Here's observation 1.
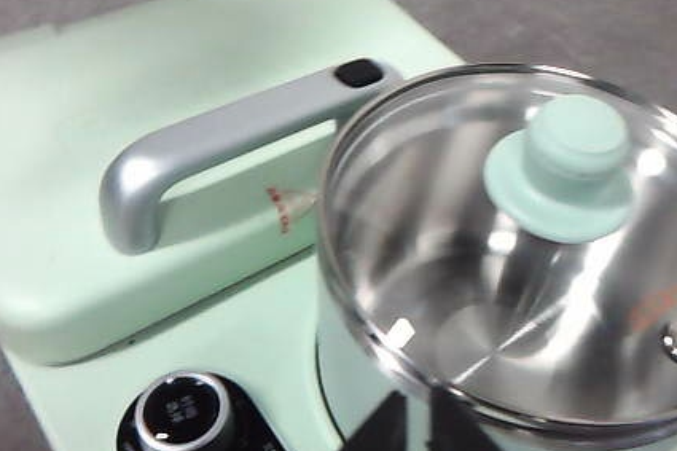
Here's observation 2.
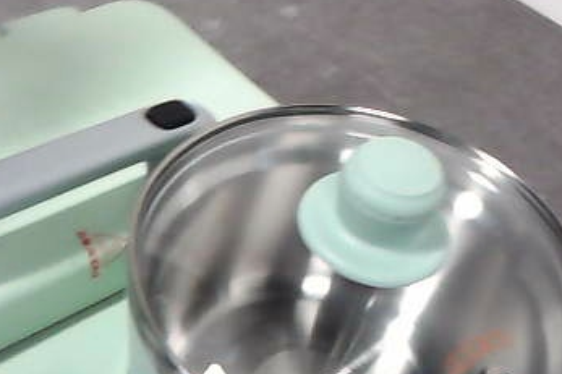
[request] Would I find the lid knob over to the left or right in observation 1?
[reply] right
